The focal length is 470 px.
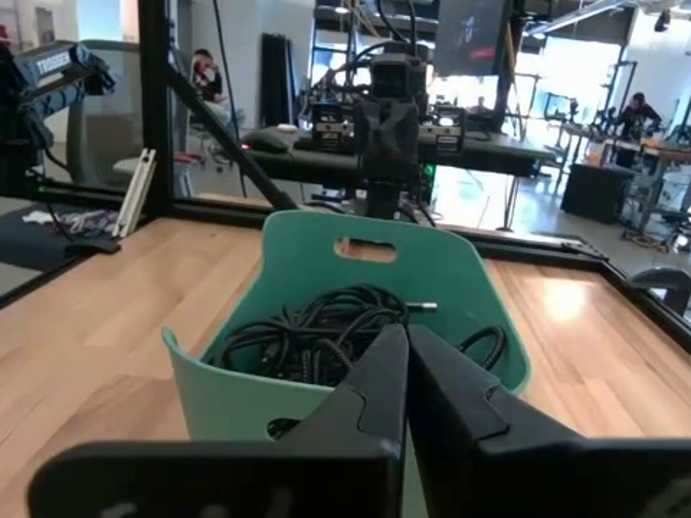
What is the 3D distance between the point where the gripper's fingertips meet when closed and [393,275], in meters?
0.327

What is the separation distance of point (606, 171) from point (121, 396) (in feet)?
16.375

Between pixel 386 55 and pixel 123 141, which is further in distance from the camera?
pixel 123 141

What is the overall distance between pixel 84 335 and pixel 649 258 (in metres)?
4.163

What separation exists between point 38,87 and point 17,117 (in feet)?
0.212

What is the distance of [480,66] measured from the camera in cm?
108.7

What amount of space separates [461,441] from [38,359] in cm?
41.4

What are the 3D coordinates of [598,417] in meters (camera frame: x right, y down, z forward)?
(0.214, 0.134, 0.381)

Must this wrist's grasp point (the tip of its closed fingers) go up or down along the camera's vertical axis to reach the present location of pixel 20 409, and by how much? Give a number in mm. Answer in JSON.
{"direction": "down", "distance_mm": 86}

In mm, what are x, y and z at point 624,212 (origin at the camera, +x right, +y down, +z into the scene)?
(2748, -461, 4449)

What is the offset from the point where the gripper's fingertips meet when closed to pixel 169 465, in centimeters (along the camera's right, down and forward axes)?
(-2.8, -0.3, -7.3)

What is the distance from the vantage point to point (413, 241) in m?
0.428

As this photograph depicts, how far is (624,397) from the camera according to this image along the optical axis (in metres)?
0.411

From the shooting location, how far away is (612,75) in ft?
14.448

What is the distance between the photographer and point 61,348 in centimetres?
39.8

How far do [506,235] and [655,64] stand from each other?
4.821 m

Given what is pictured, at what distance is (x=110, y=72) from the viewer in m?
0.941

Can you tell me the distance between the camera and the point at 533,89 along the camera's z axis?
4495 millimetres

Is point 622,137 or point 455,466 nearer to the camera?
point 455,466

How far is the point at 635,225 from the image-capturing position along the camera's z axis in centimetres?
428.8

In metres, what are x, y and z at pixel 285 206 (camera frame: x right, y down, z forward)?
(-0.093, -0.083, 0.743)

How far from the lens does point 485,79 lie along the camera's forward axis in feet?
3.937

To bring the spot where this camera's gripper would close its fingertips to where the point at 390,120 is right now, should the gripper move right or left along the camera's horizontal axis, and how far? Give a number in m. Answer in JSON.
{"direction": "right", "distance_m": 0.038}

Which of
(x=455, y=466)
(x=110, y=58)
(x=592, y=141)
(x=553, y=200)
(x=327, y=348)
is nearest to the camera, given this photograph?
(x=455, y=466)

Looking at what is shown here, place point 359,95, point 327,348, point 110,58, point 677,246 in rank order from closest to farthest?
1. point 327,348
2. point 359,95
3. point 110,58
4. point 677,246

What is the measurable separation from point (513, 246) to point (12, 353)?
2.221 ft

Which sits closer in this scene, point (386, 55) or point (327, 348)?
point (327, 348)
